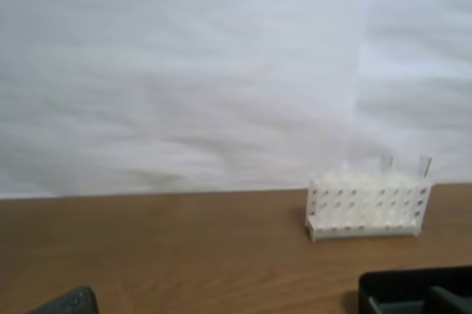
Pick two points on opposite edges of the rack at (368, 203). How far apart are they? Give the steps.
True span ≈ 18.9 cm
Edge pixels: (307, 202), (429, 196)
Apparent span = √((429 − 307)² + (202 − 196)²) = 122 px
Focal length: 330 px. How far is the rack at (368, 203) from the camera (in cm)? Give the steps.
Depth = focal length × true span ÷ apparent span = 330 × 18.9 ÷ 122 = 51.1 cm
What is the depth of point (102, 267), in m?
0.440
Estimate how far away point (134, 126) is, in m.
0.588
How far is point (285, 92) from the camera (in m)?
0.600
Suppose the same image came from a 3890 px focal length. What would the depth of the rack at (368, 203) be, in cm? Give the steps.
Depth = focal length × true span ÷ apparent span = 3890 × 18.9 ÷ 122 = 602.6 cm
